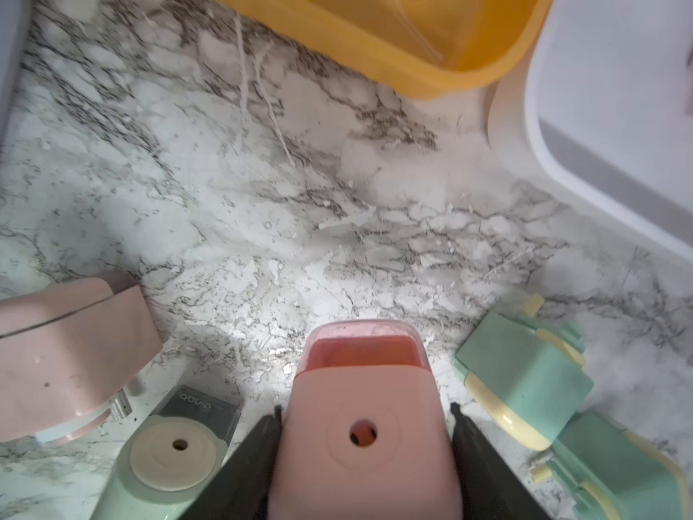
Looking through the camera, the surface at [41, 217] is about twenty-one centimetres away.
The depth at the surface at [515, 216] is twenty-four centimetres.
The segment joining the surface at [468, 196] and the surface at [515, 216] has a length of five centimetres.
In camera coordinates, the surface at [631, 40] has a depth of twenty-two centimetres.
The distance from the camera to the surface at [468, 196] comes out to twenty-three centimetres.
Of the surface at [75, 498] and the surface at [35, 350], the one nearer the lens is the surface at [35, 350].
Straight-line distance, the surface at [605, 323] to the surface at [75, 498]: forty-nine centimetres.
